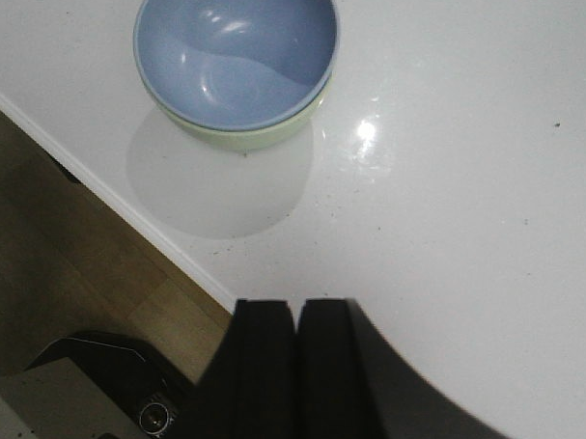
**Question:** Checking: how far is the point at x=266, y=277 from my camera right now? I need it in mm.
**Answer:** ~323 mm.

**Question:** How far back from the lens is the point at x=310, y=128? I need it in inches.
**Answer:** ~14.5 in.

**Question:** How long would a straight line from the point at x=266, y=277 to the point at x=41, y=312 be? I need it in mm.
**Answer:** ~915 mm.

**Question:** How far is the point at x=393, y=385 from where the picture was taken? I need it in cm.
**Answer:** ~8.3 cm.

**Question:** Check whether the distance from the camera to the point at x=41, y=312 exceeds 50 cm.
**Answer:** Yes.

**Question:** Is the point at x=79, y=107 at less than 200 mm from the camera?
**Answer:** No.

